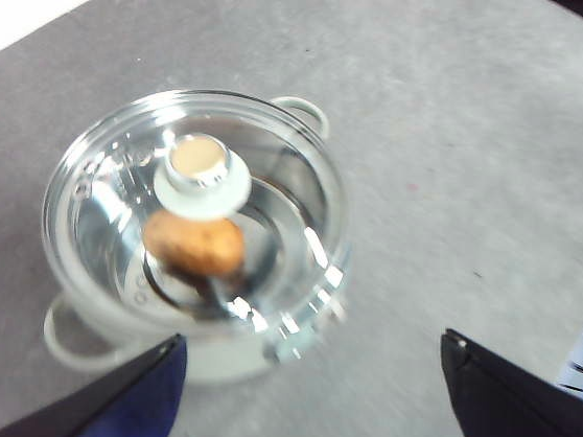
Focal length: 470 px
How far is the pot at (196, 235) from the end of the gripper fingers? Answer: 293 mm
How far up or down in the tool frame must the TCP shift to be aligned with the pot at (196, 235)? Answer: down by 58 mm
